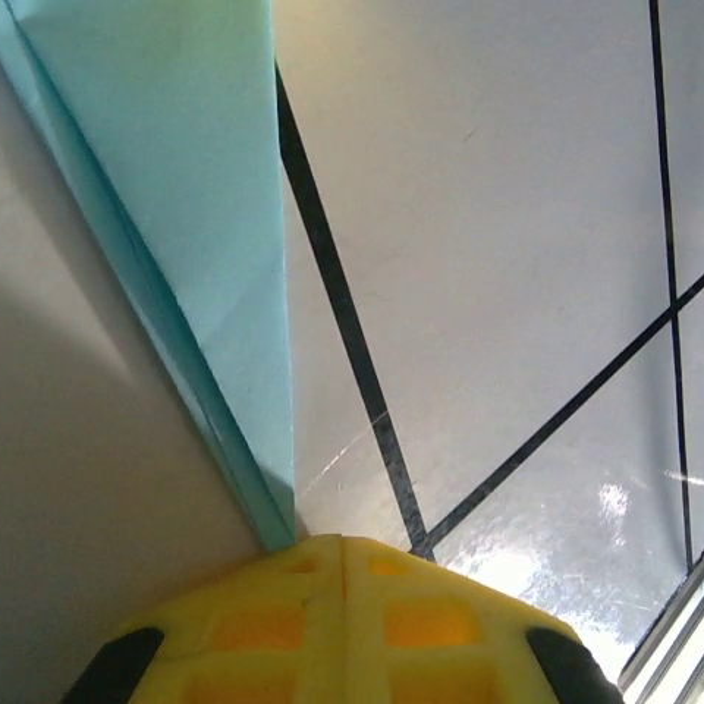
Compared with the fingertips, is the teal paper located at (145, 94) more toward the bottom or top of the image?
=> The teal paper located at (145, 94) is closer to the top edge than the fingertips.
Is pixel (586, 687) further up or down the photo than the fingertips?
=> In the photo, pixel (586, 687) appears further down.
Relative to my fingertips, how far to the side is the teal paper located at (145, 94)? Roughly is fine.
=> 2 centimetres left or so.
